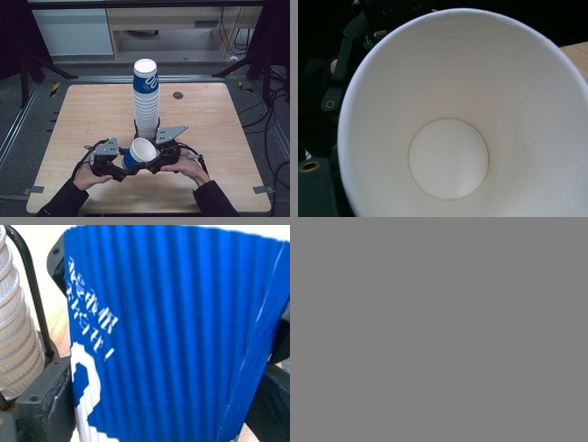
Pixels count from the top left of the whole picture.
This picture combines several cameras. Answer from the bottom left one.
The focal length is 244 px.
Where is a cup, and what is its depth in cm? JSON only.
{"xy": [175, 345], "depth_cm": 5.3}
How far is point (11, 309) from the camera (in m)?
0.160
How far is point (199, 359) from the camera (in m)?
0.054
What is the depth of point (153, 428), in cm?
6.2
